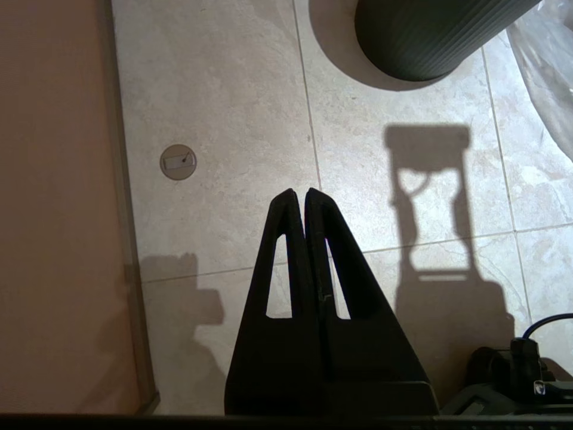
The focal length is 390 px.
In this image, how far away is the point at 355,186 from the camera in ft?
2.103

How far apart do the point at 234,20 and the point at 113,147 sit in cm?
29.3

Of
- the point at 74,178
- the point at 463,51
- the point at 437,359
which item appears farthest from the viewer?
the point at 437,359

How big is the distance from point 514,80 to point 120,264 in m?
0.694

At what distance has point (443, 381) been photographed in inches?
24.53

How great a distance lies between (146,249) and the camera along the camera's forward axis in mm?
607

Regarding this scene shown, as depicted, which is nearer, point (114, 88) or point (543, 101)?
point (114, 88)

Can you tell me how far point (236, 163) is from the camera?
24.78 inches

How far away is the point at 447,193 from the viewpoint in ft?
2.138

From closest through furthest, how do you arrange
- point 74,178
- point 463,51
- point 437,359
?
point 74,178
point 463,51
point 437,359

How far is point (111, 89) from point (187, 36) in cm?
15.7

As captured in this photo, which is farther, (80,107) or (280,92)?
(280,92)

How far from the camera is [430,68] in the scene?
612 mm

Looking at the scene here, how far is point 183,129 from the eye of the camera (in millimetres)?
627

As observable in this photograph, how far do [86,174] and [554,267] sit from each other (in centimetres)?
71.4

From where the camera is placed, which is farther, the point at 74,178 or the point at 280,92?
the point at 280,92

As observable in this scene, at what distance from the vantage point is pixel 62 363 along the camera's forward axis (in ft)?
1.213

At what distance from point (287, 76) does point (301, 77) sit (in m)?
0.023

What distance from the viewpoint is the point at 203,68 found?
0.639 meters

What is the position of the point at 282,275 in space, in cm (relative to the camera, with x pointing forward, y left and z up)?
(62.8, 1.0, -9.7)

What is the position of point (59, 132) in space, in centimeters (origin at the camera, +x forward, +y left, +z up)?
(41.2, 24.7, 8.9)

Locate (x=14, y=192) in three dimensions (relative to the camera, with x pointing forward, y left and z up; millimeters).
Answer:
(322, 235, 19)

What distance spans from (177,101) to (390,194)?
377mm
